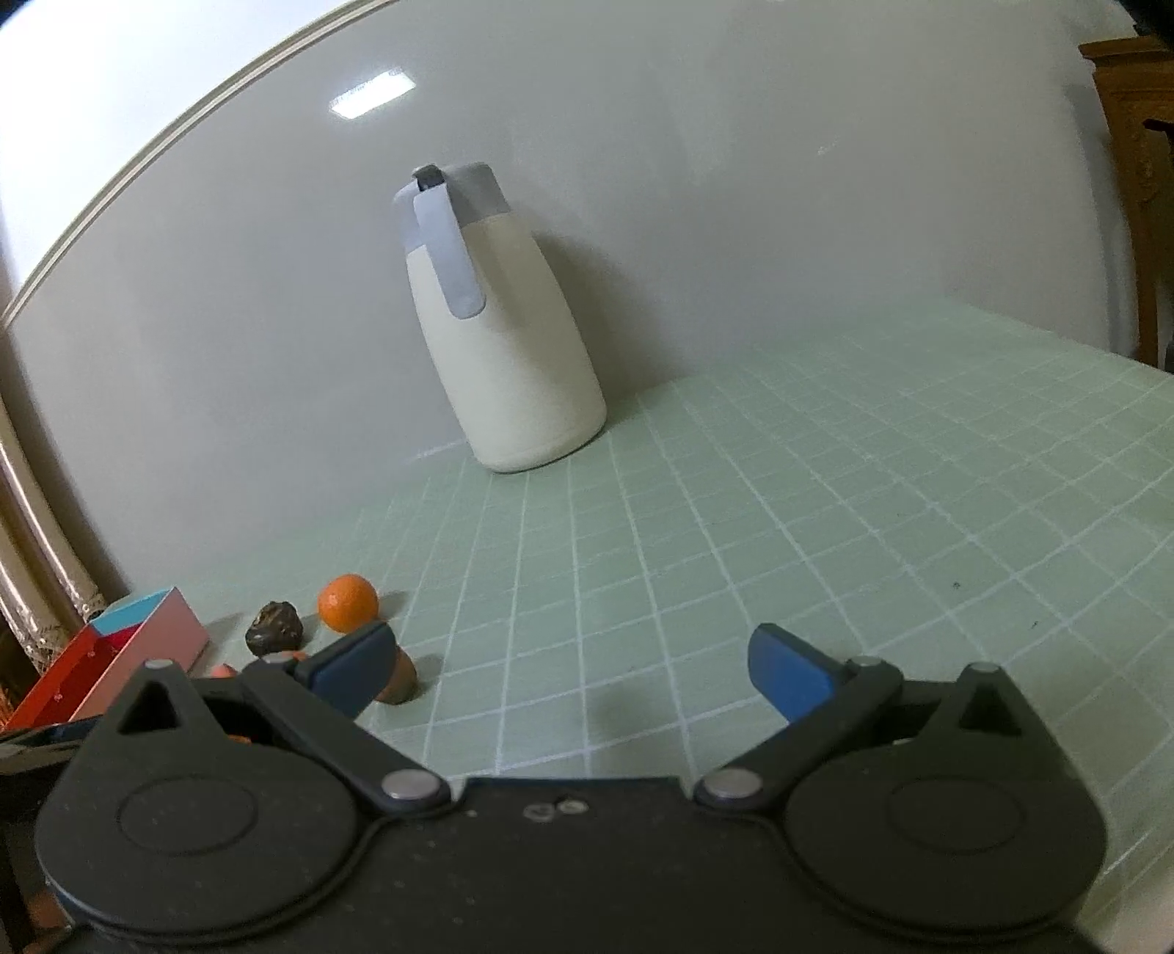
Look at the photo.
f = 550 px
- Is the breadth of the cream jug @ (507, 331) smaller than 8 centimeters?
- no
